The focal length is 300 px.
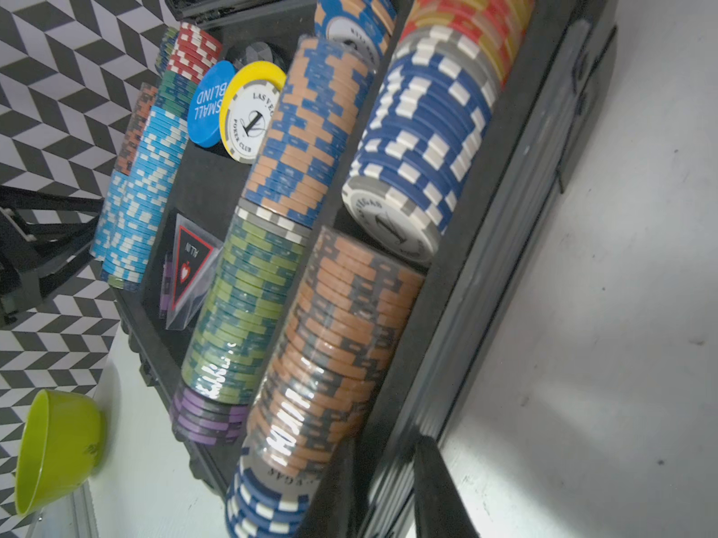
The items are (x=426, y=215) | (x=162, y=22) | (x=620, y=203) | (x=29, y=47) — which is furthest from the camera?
(x=162, y=22)

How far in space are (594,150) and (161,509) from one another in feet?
1.233

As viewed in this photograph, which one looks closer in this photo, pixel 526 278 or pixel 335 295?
pixel 335 295

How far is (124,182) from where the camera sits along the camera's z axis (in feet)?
0.811

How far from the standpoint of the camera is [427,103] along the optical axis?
8.0cm

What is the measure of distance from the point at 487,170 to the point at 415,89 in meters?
0.028

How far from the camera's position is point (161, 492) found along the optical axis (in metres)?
0.256

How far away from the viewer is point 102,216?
25.1cm

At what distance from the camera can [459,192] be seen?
0.270 ft

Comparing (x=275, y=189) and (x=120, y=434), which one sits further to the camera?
(x=120, y=434)

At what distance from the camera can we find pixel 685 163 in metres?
0.104

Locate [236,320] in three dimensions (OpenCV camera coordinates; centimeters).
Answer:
(-5.3, 2.1, 12.9)

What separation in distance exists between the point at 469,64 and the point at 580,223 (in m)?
0.077

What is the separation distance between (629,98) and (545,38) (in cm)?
7.2

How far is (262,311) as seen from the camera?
5.09 inches

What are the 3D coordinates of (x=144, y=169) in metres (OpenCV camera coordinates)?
(-0.172, -0.074, 0.240)

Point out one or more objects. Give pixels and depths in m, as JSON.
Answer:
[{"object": "lime bowl", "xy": [59, 447], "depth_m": 0.295}]

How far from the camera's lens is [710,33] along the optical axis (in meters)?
0.107
